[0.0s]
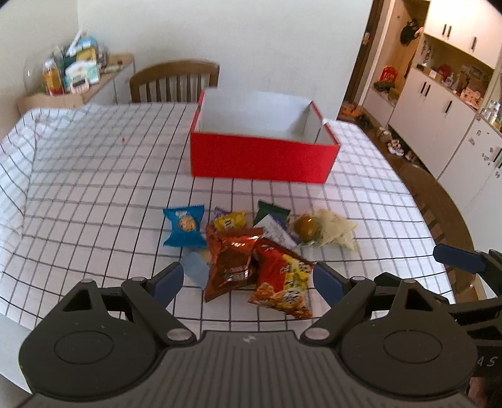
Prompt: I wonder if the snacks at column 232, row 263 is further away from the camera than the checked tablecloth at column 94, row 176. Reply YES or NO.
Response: NO

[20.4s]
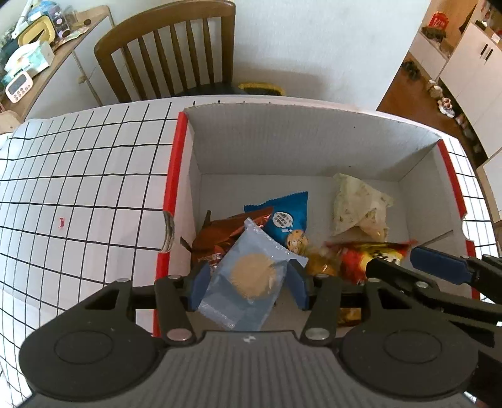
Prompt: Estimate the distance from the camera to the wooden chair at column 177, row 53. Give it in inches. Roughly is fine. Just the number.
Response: 26

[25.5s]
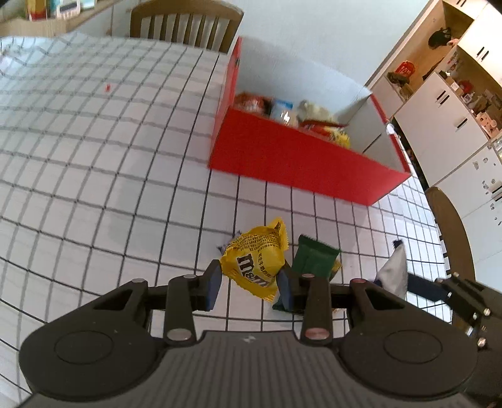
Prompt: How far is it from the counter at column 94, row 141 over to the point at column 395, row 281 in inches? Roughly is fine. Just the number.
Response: 15

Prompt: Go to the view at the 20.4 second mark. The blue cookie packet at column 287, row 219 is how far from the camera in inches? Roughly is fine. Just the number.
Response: 9

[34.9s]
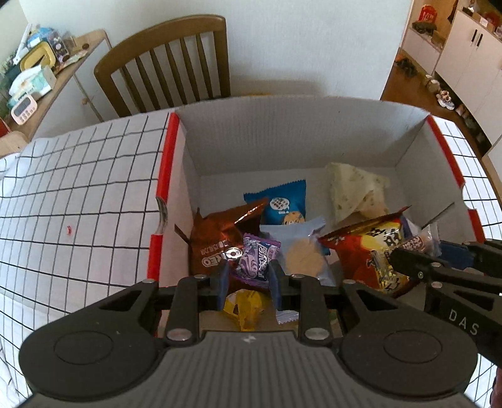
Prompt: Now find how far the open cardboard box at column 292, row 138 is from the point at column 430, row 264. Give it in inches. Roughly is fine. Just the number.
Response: 7

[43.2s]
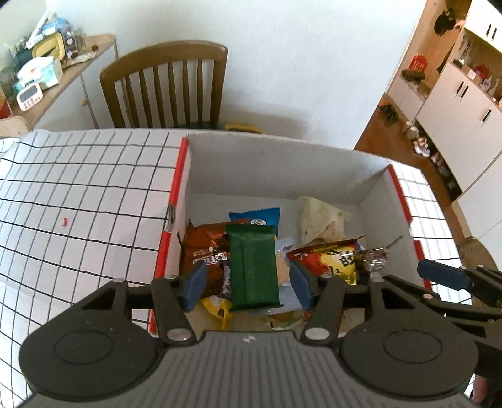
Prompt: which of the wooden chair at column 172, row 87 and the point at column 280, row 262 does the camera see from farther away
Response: wooden chair at column 172, row 87

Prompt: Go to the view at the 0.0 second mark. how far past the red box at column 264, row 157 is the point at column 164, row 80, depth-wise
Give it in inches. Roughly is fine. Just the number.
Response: 21

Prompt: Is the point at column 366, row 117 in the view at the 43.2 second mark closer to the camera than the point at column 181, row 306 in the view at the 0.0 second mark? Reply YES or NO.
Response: NO

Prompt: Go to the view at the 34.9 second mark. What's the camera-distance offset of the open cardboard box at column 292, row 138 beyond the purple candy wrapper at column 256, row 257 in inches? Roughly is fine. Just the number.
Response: 3

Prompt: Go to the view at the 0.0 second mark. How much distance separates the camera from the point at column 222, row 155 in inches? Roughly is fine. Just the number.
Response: 16

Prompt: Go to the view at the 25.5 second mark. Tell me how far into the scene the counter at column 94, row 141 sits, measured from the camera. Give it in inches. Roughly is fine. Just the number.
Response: 10

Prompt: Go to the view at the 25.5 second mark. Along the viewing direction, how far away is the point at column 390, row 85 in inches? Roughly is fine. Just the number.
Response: 86

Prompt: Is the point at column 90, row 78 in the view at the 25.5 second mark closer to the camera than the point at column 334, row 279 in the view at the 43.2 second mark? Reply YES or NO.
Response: NO

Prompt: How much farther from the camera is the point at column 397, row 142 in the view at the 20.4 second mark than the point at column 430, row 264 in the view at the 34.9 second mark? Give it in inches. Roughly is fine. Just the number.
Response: 4

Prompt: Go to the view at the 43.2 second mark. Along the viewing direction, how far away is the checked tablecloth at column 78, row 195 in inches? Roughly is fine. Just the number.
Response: 12

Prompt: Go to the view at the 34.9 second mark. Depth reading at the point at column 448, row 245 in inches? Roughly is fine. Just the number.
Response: 6

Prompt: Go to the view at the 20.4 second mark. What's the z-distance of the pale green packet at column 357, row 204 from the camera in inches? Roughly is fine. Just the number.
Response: 9

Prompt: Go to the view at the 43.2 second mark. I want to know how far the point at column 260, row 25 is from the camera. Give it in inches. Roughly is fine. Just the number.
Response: 28

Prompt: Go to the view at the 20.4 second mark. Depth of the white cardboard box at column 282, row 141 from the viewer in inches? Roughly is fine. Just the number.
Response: 9

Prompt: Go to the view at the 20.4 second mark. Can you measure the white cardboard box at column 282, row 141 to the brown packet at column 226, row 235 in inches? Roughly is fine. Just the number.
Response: 4

